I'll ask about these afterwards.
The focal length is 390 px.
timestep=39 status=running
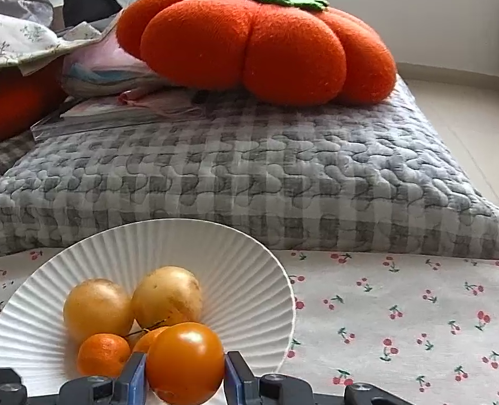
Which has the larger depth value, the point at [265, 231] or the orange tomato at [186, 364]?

the point at [265, 231]

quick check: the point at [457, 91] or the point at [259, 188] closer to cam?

the point at [259, 188]

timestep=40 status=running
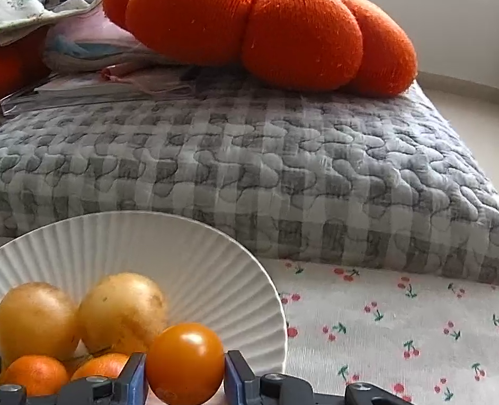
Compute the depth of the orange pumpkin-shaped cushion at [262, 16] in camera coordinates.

~12.7 inches

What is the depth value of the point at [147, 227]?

~9.7 inches

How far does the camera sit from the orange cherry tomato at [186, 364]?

~4.7 inches

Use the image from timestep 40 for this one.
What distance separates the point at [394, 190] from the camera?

~10.3 inches

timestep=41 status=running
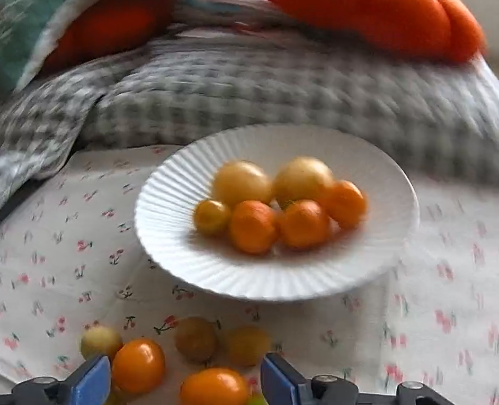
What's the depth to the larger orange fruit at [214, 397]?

~7.4 inches

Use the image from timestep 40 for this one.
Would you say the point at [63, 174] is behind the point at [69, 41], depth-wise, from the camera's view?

no

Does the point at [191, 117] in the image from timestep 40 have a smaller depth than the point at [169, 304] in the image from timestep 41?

no

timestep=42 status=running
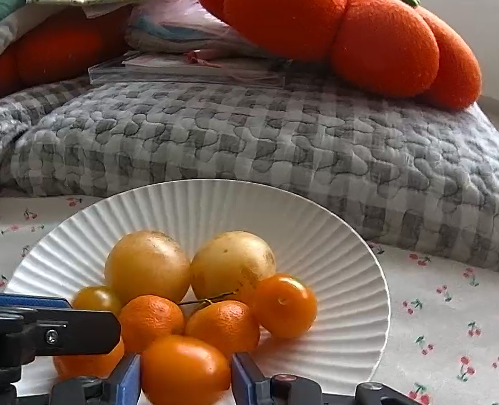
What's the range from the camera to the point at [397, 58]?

~13.7 inches

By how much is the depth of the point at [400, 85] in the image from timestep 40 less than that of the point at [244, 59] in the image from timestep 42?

4.7 inches

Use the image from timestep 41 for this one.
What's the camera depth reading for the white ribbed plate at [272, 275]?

~9.9 inches

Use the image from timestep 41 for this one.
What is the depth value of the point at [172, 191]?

~12.6 inches

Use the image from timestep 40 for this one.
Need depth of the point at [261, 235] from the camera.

~10.6 inches

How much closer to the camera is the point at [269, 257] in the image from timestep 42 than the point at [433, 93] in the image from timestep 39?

66.0 inches

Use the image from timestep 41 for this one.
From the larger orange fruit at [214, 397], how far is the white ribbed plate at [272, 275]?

~3.5 inches

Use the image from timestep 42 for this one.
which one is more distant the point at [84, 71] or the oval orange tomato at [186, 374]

the point at [84, 71]

